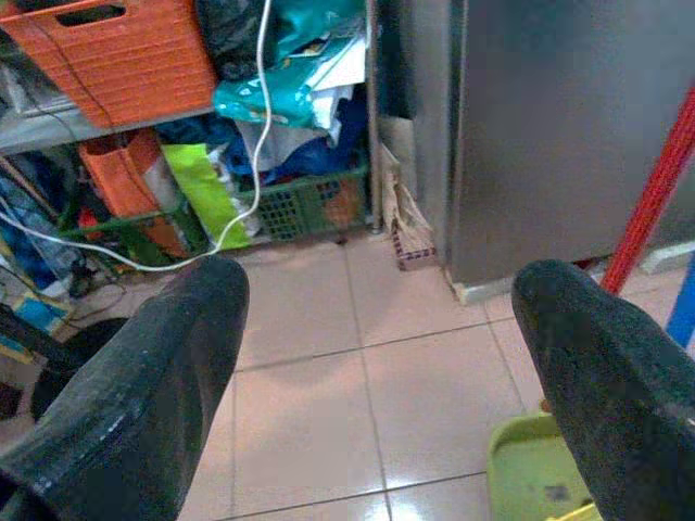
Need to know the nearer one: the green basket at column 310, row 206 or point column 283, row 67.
point column 283, row 67
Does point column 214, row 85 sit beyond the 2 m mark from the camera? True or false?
false
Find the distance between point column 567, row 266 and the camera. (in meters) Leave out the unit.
0.092
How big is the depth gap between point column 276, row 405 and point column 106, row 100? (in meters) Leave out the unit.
0.170
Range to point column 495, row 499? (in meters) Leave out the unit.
0.733
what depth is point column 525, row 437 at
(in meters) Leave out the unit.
0.790
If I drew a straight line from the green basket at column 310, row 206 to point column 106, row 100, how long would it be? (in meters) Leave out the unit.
0.447
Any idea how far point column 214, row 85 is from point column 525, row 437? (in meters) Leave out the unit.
0.841
